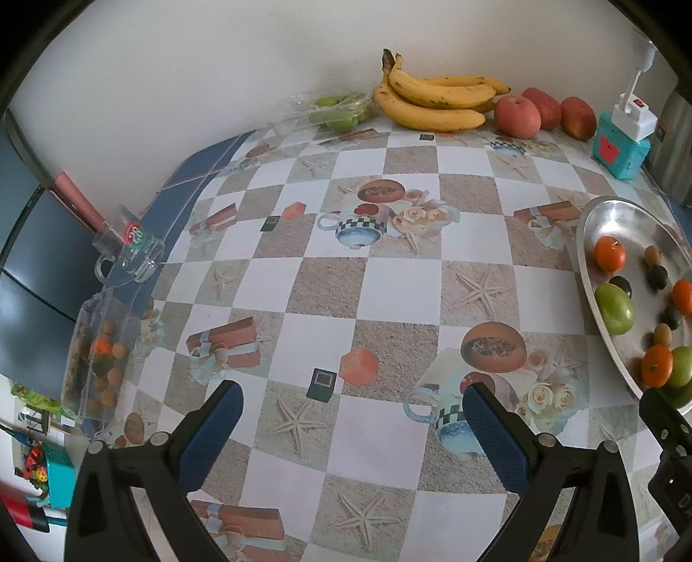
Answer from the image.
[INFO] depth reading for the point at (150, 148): 544mm
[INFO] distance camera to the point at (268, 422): 196mm
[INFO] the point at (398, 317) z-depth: 210mm
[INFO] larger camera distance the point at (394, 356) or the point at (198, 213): The point at (198, 213)
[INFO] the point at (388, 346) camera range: 201mm
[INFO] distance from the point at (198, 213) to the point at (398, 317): 366mm
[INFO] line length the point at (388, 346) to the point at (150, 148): 901mm
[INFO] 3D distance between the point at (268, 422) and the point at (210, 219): 309mm
